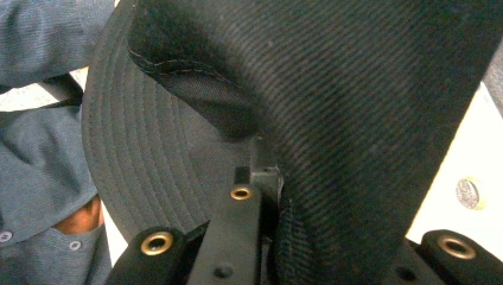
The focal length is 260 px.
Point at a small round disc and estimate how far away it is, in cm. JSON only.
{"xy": [468, 192], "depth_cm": 36.7}
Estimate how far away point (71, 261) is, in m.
0.34
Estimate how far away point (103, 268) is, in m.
0.37
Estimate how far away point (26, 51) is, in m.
0.35
